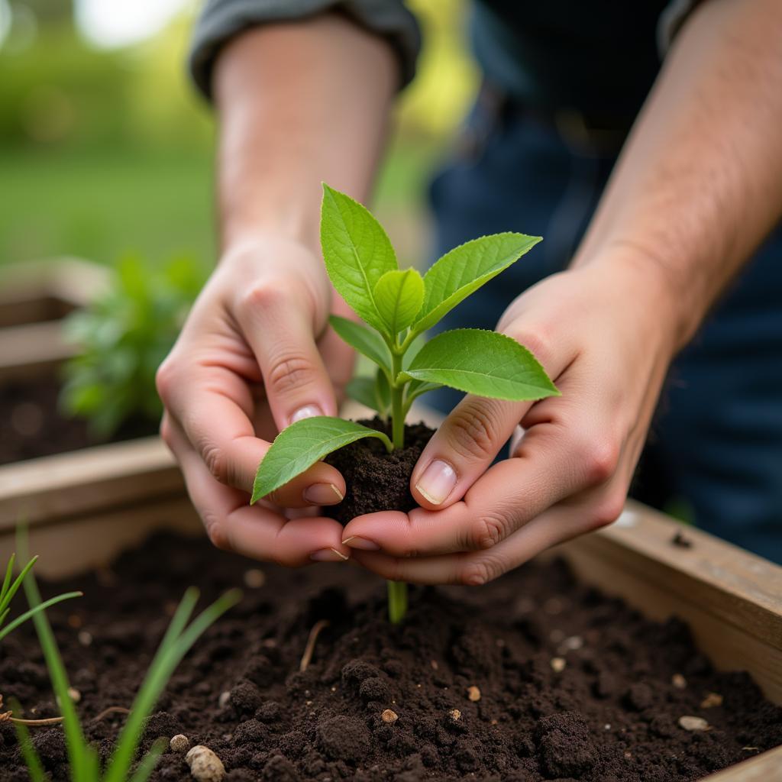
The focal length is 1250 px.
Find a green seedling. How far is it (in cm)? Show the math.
Pixel: (404, 340)
Opposite edges: (392, 619), (463, 244)
Apparent size = sqrt((463 - 392)^2 + (619 - 244)^2) = 382 px
Physical size ≈ 13.0 cm
Distance from the camera = focal length * physical size / apparent size = 1250 * 13.0 / 382 = 42.5 cm
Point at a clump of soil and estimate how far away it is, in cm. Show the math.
Pixel: (377, 473)
Opposite edges: (334, 518), (423, 423)
Apparent size = sqrt((423 - 334)^2 + (518 - 423)^2) = 130 px
Physical size ≈ 4.6 cm
Distance from the camera = focal length * physical size / apparent size = 1250 * 4.6 / 130 = 44.2 cm
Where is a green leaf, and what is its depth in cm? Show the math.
Pixel: (483, 366)
Opposite edges: (418, 353), (553, 383)
Apparent size = sqrt((553 - 418)^2 + (383 - 353)^2) = 138 px
Physical size ≈ 4.5 cm
Distance from the camera = focal length * physical size / apparent size = 1250 * 4.5 / 138 = 40.8 cm
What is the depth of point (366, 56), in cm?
64.4
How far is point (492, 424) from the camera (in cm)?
42.6
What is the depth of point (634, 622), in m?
0.55
